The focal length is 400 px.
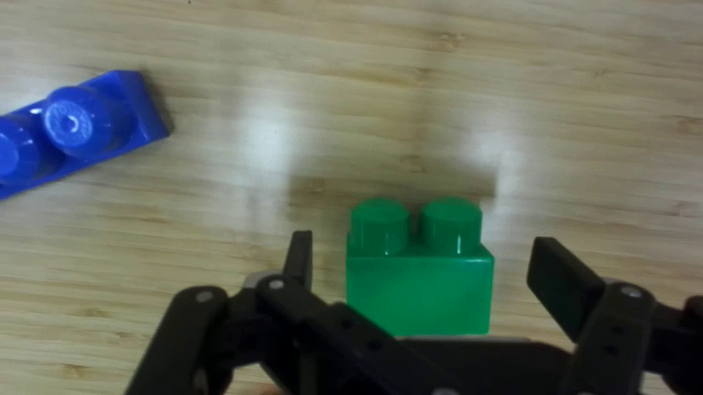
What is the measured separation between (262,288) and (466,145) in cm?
13.4

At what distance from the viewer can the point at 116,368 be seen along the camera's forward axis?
23.4 cm

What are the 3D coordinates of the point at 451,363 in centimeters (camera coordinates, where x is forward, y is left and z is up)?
(8.8, -2.2, -3.6)

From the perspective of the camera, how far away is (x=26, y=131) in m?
0.158

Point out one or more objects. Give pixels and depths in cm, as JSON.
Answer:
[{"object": "blue brick", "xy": [88, 123], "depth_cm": 15.4}, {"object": "green block", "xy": [420, 297], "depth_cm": 18.3}]

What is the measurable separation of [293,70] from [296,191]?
5.9 cm

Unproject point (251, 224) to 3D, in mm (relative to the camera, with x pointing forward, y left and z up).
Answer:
(211, 52, -13)

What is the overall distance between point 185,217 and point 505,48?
0.179 meters

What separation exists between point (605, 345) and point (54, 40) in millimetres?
235

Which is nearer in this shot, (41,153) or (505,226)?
(41,153)

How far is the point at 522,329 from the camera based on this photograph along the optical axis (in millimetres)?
238

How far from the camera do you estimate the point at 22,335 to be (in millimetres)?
225

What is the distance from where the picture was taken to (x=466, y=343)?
0.096 meters

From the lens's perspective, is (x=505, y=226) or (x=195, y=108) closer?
(x=195, y=108)

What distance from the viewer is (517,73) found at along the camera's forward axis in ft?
0.634

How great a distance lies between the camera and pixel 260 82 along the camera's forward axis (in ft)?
0.624

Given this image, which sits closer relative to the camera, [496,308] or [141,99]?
[141,99]

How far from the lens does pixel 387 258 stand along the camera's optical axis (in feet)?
0.584
